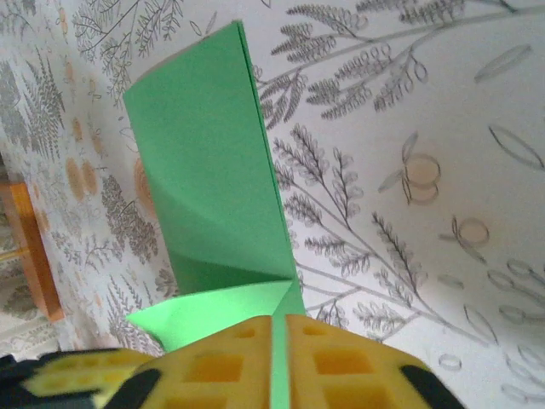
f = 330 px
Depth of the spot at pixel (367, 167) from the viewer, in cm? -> 10.1 cm
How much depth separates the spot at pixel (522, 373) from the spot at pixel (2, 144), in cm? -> 43.1 cm
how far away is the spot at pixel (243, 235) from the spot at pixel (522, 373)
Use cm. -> 10.6 cm
